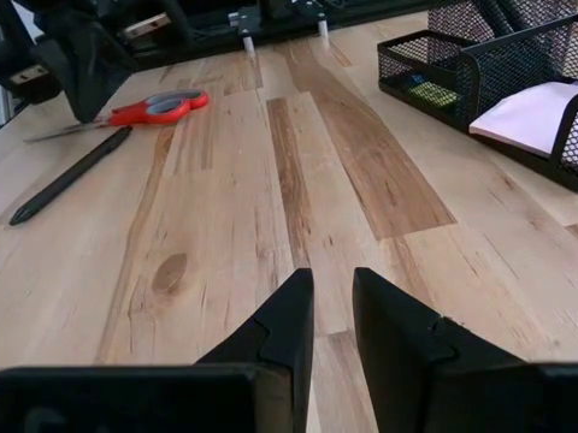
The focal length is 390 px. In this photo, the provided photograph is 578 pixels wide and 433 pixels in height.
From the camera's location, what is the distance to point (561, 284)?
0.160 m

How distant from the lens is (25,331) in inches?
7.71

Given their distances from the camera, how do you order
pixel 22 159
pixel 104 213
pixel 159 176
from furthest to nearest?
pixel 22 159 → pixel 159 176 → pixel 104 213

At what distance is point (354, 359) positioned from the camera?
0.152 m

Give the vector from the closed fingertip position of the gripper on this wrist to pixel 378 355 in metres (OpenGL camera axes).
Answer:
(0.005, -0.010, 0.028)

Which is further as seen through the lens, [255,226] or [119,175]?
[119,175]

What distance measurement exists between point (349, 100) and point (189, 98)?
170 mm

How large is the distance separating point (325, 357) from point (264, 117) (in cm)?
24.9

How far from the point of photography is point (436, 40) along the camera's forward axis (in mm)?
333

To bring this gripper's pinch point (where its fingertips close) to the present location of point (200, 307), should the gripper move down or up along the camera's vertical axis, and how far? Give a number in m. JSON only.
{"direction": "down", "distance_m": 0.025}

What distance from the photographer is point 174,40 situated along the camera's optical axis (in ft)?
1.201

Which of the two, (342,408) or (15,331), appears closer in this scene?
(342,408)

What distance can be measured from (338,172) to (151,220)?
126 millimetres

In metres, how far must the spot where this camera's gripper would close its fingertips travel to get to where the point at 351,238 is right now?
0.099

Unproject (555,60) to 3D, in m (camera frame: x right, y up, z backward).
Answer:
(0.197, 0.115, -0.281)

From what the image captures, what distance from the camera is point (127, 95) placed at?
1.580 ft

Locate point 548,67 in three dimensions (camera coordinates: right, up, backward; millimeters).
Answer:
(191, 110, -281)

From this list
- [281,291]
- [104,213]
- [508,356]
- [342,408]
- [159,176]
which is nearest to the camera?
[508,356]

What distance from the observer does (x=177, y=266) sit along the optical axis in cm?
21.4

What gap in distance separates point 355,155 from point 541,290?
147 millimetres

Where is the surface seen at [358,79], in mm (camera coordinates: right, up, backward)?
(69, 135, -384)

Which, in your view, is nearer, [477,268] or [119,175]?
[477,268]

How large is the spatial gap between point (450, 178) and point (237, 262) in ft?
0.441

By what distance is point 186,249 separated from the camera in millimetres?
224

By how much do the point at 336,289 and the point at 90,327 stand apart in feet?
0.391

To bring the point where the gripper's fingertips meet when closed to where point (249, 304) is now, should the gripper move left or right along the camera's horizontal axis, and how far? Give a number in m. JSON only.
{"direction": "left", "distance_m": 0.032}

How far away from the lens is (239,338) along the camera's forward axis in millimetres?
66
